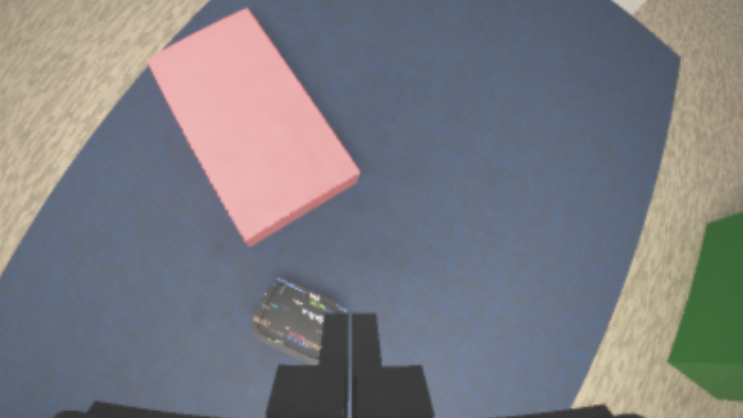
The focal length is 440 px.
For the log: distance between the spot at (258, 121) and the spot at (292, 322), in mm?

roughly 207 millimetres

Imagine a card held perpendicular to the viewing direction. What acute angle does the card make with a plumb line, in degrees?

roughly 73°

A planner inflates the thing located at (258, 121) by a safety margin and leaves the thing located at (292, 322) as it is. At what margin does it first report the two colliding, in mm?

roughly 44 millimetres

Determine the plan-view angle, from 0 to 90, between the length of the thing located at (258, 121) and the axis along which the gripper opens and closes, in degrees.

roughly 56°

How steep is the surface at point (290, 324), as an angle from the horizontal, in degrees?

roughly 0°

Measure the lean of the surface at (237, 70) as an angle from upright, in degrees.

roughly 90°

